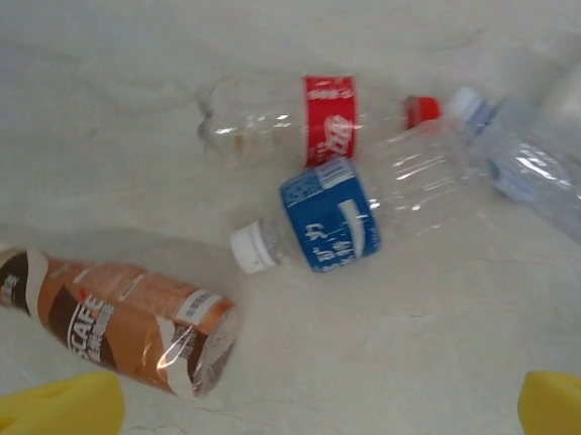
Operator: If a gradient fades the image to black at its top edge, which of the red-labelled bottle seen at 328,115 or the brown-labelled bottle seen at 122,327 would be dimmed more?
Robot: The red-labelled bottle.
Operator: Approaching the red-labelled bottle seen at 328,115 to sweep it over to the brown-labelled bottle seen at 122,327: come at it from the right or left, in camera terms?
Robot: Right.
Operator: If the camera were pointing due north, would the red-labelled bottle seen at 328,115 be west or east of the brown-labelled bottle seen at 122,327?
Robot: East.
